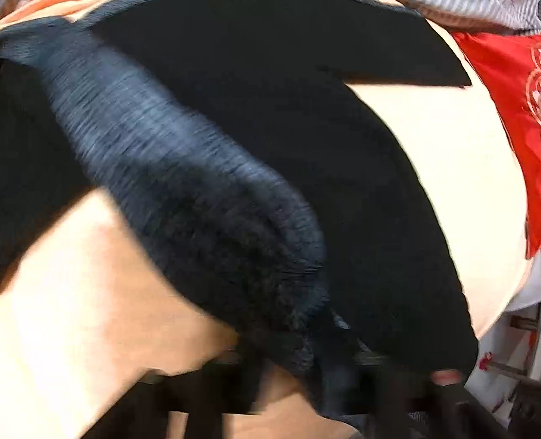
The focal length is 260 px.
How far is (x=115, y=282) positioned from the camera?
0.362ft

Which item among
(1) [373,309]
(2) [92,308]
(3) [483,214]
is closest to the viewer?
(2) [92,308]

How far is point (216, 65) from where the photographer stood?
141 mm

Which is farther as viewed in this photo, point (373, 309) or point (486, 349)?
point (486, 349)

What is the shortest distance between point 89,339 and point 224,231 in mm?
97

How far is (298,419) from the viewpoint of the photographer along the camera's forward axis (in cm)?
13.3

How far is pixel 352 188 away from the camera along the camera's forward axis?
0.493 ft

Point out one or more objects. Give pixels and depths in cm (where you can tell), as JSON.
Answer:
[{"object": "ribbed dark blue-grey waistband", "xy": [178, 158]}, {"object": "peach-coloured bed sheet", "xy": [454, 158], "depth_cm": 19.5}, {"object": "black pants", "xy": [278, 133], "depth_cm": 14.4}]

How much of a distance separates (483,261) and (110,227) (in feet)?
1.057

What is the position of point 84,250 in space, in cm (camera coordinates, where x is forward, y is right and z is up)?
(10.7, -9.7, -1.3)

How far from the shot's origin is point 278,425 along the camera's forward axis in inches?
5.05

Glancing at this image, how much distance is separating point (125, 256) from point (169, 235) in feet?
0.087

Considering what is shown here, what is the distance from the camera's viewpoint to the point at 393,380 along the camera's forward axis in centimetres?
6.0

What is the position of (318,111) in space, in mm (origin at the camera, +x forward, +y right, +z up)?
(153, 29, 70)

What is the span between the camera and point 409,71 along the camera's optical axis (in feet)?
0.635

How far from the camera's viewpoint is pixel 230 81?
142 mm

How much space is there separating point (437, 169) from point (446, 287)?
0.331ft

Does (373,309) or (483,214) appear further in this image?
(483,214)
